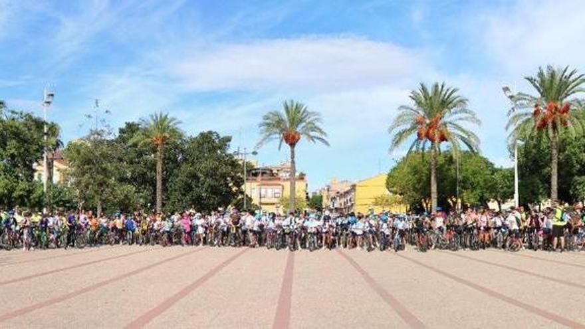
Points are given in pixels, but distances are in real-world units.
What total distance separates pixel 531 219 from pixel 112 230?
62.0 ft

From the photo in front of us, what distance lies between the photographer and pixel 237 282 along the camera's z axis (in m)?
14.8

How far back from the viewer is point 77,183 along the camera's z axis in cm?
4941

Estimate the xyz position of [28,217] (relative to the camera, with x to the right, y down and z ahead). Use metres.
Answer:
(-10.99, 2.19, 27.92)

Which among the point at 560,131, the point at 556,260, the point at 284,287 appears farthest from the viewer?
the point at 560,131

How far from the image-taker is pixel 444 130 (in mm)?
38312

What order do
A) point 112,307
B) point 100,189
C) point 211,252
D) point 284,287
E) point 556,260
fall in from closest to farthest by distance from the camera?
1. point 112,307
2. point 284,287
3. point 556,260
4. point 211,252
5. point 100,189

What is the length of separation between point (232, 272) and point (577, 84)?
79.5ft

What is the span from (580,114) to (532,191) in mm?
17745

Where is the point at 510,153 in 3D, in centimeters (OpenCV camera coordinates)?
(1889, -92, 5794)

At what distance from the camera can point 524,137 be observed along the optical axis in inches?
1457

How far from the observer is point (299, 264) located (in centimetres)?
2031

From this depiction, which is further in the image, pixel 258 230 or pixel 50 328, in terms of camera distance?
pixel 258 230

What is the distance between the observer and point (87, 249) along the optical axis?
91.1 feet

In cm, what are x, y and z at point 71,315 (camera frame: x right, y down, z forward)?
(-335, 229, 1015)

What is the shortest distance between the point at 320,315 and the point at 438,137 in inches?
1152

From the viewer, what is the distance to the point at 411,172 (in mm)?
67188

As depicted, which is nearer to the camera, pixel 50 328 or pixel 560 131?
pixel 50 328

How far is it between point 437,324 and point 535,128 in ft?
94.3

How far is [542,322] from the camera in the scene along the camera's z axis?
947 centimetres

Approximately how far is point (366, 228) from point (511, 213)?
5.84 meters

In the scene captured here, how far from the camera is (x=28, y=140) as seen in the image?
41.0m

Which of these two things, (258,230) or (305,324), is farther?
(258,230)
